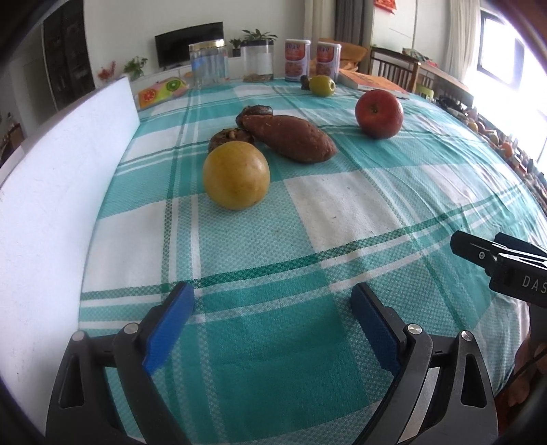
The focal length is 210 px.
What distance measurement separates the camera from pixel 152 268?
0.124 m

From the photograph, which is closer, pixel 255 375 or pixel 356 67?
pixel 255 375

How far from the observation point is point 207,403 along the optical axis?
7.4 centimetres

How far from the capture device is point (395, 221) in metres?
0.146

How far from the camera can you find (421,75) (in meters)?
1.601

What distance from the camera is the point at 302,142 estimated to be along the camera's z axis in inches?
6.89

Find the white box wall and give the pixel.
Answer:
(51,212)

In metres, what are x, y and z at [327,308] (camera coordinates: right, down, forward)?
(0.031, 0.045, 0.108)

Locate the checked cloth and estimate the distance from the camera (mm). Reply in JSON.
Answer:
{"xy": [342, 205], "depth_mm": 158}

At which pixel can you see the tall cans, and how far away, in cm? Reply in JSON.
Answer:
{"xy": [296, 59], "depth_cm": 39.0}

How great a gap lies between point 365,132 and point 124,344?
0.306 m

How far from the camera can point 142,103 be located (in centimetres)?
34.7

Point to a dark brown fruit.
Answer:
(229,136)

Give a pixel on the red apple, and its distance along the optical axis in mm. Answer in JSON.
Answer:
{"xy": [377, 113], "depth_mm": 208}

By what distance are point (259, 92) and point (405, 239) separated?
37.7 cm

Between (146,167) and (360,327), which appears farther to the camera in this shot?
(146,167)

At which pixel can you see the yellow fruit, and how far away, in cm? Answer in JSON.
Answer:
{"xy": [236, 174], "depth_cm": 12.9}

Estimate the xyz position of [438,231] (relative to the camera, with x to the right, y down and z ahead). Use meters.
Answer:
(0.145, 0.004, 0.140)

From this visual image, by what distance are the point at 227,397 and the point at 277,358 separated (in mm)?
34

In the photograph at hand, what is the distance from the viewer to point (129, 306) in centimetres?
10.5

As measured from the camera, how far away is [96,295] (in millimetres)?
106

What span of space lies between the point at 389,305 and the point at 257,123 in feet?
0.612

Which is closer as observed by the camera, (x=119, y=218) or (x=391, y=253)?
(x=391, y=253)
